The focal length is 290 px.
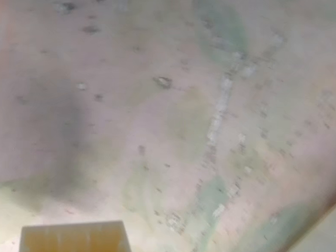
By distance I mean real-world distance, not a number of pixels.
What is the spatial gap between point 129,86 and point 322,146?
0.384 ft

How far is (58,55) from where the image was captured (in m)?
0.10

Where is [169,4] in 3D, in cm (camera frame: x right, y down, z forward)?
(0.0, -4.2, 11.1)

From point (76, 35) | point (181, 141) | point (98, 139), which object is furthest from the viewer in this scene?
point (181, 141)

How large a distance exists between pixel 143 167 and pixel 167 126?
2.1 centimetres

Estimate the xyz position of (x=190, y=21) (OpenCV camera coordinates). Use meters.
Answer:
(0.008, -0.038, 0.118)

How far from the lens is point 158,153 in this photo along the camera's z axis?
137mm

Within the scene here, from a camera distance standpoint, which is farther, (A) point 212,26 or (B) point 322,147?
(B) point 322,147

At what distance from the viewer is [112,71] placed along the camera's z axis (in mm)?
110

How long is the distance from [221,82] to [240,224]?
83 mm

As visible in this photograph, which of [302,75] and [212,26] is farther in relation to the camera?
[302,75]

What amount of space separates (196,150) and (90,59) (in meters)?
0.07

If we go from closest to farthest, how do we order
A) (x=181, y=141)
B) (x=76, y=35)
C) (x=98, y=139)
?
1. (x=76, y=35)
2. (x=98, y=139)
3. (x=181, y=141)

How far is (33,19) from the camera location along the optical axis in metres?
0.09

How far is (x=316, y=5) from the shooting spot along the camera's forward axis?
0.14 metres

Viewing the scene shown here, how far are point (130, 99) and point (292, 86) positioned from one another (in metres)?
0.08

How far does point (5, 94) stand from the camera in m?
0.09

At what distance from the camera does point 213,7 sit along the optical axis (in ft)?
0.40

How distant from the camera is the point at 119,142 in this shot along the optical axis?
0.409ft

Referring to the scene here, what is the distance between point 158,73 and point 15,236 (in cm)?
9.0

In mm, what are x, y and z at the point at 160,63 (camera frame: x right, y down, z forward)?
(-4, -23, 119)

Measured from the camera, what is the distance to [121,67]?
112 mm

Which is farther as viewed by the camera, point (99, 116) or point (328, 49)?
point (328, 49)
